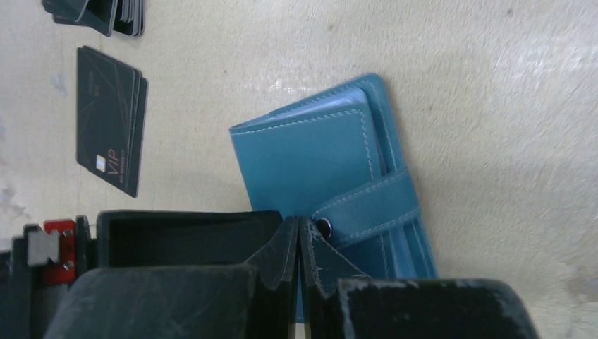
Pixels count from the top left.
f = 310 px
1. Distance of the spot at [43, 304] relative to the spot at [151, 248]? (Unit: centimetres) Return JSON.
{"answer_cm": 3.6}
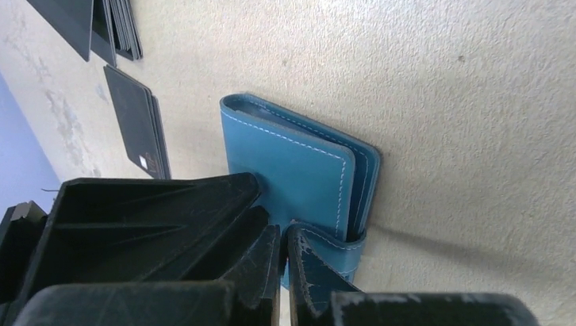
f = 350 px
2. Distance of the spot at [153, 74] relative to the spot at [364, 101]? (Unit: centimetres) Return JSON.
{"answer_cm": 14.7}
